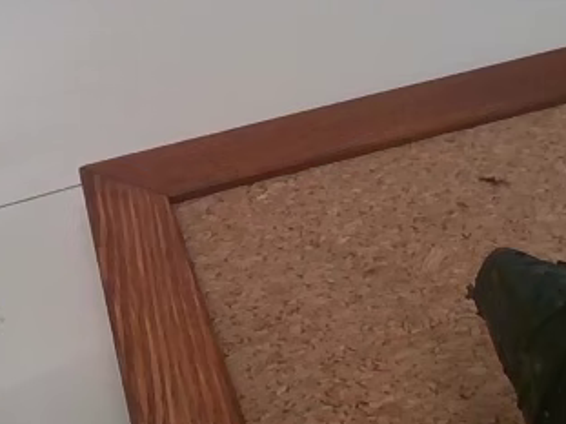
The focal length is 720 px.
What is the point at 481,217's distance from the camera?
154 millimetres

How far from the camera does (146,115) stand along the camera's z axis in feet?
0.662

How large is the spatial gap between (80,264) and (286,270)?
0.050 meters

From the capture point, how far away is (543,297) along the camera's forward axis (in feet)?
0.296

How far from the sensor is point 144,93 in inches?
8.31

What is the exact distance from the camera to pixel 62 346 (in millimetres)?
144

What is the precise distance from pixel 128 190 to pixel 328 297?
0.053 m

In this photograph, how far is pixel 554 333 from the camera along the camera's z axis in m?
0.087

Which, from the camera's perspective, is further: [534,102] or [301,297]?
[534,102]

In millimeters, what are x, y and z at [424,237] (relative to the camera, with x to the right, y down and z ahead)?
(28, 5, 150)

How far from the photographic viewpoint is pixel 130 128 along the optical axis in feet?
0.648

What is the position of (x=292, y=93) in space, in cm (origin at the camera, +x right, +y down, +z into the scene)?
(0.2, -3.3, 20.7)

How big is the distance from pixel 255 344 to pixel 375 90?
10.0 centimetres

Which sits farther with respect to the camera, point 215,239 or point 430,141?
point 430,141

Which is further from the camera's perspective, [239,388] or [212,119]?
[212,119]

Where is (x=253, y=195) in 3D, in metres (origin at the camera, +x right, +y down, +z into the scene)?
(-0.007, -0.004, 0.161)

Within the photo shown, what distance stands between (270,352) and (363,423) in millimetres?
21

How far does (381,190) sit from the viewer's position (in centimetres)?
16.1

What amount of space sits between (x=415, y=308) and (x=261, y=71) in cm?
10.4

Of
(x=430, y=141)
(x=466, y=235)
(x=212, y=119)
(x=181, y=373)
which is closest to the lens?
(x=181, y=373)

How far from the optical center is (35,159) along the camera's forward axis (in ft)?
0.623

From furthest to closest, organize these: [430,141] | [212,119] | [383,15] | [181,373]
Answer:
[383,15]
[212,119]
[430,141]
[181,373]

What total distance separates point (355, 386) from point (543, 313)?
43 millimetres
